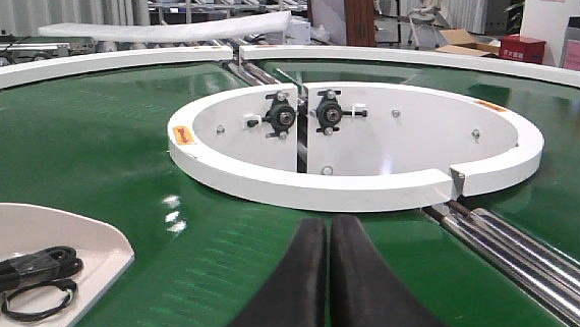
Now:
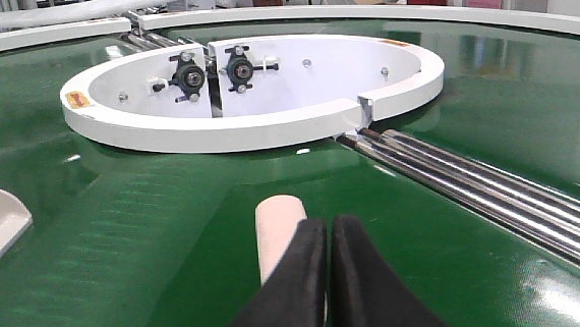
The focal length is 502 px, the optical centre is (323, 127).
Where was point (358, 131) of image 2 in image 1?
[445, 203]
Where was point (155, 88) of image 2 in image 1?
[249, 123]
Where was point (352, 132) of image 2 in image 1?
[439, 204]
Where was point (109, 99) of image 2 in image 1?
[208, 131]
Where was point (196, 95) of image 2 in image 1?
[285, 133]
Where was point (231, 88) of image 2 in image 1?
[319, 128]
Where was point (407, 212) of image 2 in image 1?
[495, 313]
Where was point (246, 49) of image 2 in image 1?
[338, 93]
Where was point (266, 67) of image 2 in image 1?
[354, 113]
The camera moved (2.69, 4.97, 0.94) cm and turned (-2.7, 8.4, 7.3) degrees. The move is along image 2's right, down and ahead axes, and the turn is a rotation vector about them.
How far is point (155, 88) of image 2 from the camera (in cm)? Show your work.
Match in image 1: (249, 123)
Lens distortion: small
Without the rotation = (249, 123) rotated by (2.7, -8.4, -7.3) degrees = (170, 113)
Disparity in y = 113 - 88 = 25 px
Pixels from centre = 113 - 127 = -14 px
Depth = (focal length · move down - pixels from centre · move ahead) / disparity = (502 · 4.97 - (-14) · 0.94) / 25 = (2494.94 - (-13.16)) / 25 = 2508.1 / 25 = 100.3 cm
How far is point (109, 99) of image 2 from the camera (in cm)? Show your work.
Match in image 1: (208, 131)
Lens distortion: small
Without the rotation = (208, 131) rotated by (2.7, -8.4, -7.3) degrees = (127, 127)
Disparity in y = 127 - 99 = 28 px
Pixels from centre = 127 - 127 = 0 px
Depth = (focal length · move down - pixels from centre · move ahead) / disparity = (502 · 4.97 - 0 · 0.94) / 28 = (2494.94 - 0) / 28 = 2494.94 / 28 = 89.1 cm
